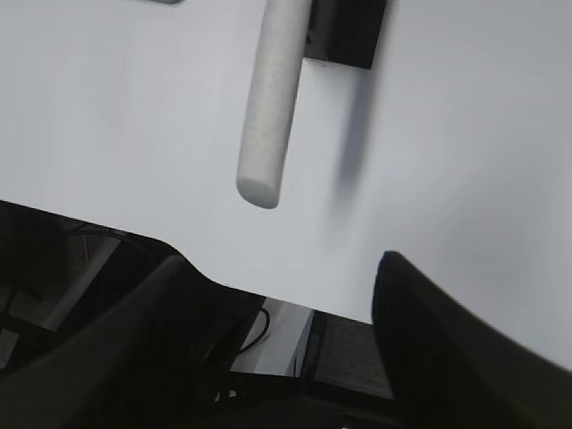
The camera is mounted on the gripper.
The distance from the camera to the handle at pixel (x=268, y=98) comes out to 177 mm.
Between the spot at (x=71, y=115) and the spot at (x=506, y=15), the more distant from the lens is the spot at (x=71, y=115).
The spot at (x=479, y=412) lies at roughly 62 mm from the camera.
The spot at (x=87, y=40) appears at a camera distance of 334 mm.
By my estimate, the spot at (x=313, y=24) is 212 mm from the camera.
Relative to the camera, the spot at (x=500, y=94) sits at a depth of 300 mm.
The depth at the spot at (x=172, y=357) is 102 mm.
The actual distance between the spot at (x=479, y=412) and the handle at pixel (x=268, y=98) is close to 139 mm.
